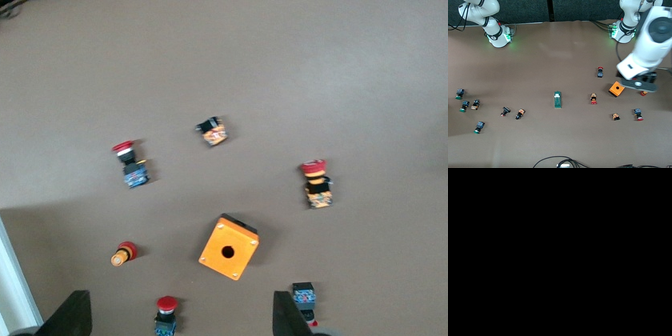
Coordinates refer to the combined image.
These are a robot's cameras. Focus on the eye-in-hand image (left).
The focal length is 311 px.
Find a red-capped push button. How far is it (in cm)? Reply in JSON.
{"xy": [166, 317], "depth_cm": 58.5}
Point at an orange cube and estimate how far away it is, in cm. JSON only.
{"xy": [228, 248], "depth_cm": 50.9}
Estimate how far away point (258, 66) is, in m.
0.495
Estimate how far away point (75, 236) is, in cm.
60.8
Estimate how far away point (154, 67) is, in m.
0.520
